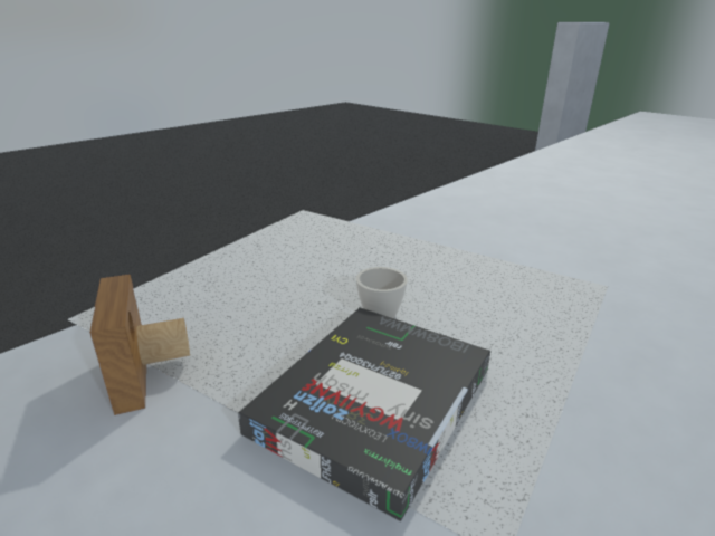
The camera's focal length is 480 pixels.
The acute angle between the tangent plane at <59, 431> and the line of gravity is 90 deg.
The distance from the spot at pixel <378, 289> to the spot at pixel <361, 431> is 15.6 cm.
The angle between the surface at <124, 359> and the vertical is 0 deg.
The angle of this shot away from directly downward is 63 deg.
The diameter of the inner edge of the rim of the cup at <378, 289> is 4.3 cm.
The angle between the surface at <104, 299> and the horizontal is 0 deg.
